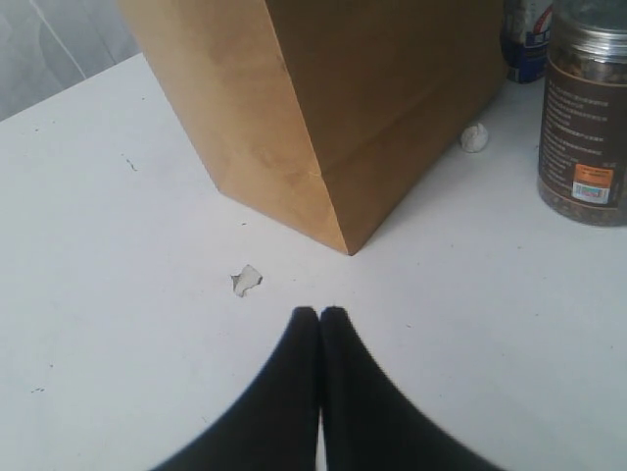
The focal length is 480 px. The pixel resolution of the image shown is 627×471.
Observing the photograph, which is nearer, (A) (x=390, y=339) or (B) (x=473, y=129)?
(A) (x=390, y=339)

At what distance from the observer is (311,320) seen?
0.11 meters

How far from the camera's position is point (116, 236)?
39.4cm

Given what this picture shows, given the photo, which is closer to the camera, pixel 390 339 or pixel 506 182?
pixel 390 339

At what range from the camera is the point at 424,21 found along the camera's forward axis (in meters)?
0.28

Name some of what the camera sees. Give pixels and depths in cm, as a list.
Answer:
- can (587,117): 24.3 cm

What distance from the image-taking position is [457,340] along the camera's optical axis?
255 mm

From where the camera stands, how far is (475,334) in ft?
0.83

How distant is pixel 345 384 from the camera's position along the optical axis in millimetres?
81

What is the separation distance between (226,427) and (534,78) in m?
0.41

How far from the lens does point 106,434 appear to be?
0.27m

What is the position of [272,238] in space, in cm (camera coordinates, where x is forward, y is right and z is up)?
(34.8, -2.8, -1.8)

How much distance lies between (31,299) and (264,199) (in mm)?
191

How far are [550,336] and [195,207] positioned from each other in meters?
0.27

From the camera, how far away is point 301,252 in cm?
33.0

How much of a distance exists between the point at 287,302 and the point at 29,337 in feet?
0.60

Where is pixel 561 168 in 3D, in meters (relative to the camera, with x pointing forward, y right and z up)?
(0.275, 0.141, 0.026)
